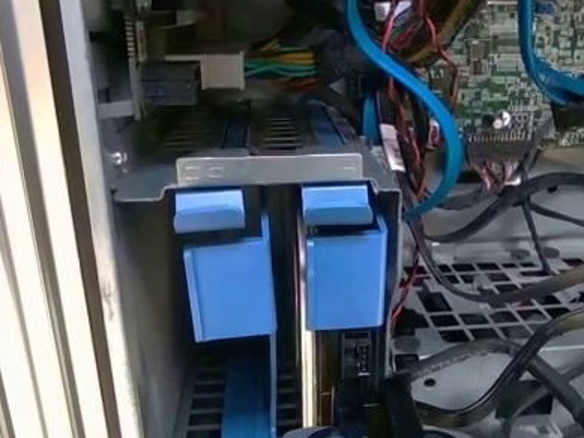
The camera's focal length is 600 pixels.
the disk seen at [343, 369] z distance from camera	7 inches
sensor-to-spot at [562, 30] distance	11 inches
the spot at [533, 411] distance from lens	10 inches
lens-to-spot at [198, 410] distance	9 inches
the spot at [129, 303] observed depth	6 inches
